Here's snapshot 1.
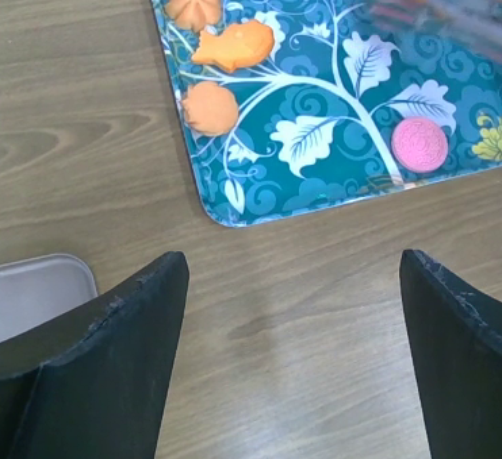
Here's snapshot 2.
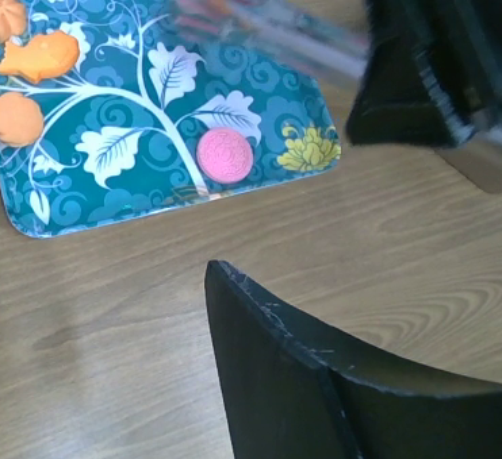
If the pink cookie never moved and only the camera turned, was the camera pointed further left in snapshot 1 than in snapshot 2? yes
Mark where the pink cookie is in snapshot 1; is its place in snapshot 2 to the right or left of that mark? left
